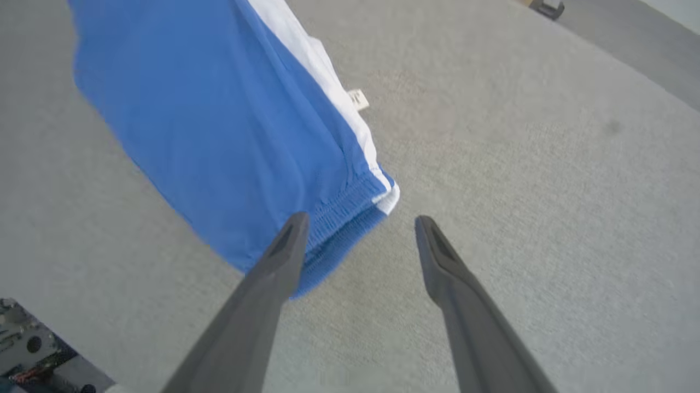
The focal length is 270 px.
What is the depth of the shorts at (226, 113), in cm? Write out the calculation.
Real size: about 16.6 cm
Edges: (149, 179), (316, 38)
Size in the image = sqrt((316 - 149)^2 + (179 - 38)^2) = 219 px
Depth = focal length * real size / size in the image = 270 * 16.6 / 219 = 20.5 cm
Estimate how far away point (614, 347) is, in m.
0.194
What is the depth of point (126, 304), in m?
0.195
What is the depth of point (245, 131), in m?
0.190
